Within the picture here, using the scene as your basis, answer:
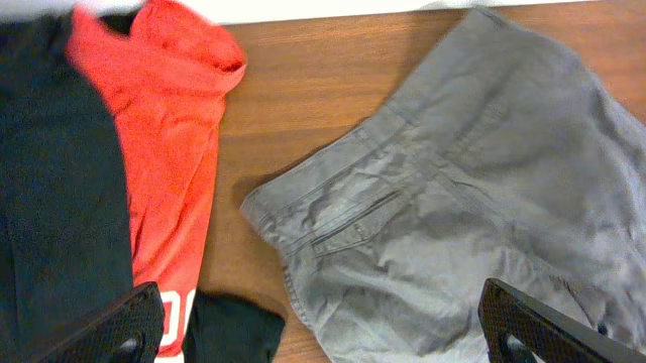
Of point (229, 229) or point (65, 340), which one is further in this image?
point (229, 229)

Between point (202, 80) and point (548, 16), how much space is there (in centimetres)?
47.6

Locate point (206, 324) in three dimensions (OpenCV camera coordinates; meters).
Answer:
(-0.129, 0.155, 0.355)

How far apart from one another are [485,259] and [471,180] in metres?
0.100

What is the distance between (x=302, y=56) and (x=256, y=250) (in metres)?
0.249

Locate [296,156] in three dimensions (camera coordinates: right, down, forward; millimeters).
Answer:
(-35, -31, 405)

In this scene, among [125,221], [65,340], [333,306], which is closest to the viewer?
[65,340]

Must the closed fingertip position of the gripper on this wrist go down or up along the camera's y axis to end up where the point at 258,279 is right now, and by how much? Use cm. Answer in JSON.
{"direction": "down", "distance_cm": 8.1}

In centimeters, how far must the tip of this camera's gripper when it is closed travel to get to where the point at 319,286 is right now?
30.7

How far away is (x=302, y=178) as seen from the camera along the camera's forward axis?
0.402m

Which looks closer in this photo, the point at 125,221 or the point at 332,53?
the point at 125,221

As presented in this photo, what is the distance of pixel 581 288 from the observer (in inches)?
16.22

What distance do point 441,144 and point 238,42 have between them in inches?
11.42

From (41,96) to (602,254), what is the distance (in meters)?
0.688

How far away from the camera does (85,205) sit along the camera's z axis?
349 millimetres

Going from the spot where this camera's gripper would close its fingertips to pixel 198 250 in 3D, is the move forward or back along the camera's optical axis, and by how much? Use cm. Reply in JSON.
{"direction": "forward", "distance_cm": 27.1}

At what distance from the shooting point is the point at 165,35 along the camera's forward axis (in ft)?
1.206

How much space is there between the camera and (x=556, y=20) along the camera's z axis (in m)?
0.454

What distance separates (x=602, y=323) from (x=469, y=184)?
0.240 metres

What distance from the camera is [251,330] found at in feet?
1.195

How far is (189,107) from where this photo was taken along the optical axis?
1.254 ft

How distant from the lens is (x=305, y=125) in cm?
41.0

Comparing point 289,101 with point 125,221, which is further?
point 289,101

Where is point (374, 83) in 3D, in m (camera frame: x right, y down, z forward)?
(0.065, -0.128, 0.424)

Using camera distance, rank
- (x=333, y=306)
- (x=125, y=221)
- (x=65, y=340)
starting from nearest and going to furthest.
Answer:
(x=65, y=340) → (x=125, y=221) → (x=333, y=306)

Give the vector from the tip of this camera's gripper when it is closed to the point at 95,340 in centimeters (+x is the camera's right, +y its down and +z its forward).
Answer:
(-4.7, -0.1, -2.8)

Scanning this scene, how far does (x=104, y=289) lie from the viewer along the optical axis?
33.2 centimetres
